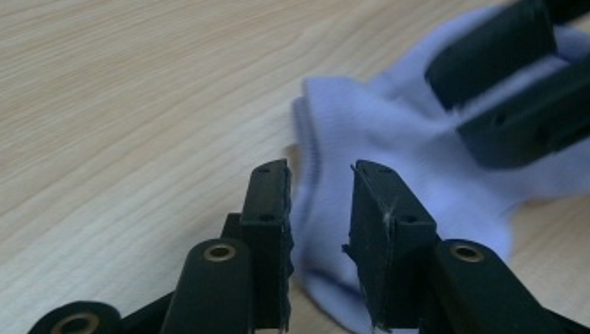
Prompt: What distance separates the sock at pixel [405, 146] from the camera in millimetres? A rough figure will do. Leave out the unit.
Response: 148

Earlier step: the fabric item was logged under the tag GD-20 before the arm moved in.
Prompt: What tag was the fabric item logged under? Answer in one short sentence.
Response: It was logged under the tag GD-20.

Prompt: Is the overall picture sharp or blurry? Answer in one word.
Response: Blurry

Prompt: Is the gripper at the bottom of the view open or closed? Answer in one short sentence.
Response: The gripper is open.

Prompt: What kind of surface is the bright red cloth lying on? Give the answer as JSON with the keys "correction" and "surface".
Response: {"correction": "The cloth is pale lavender-blue, not bright red.", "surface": "light wood-grain"}

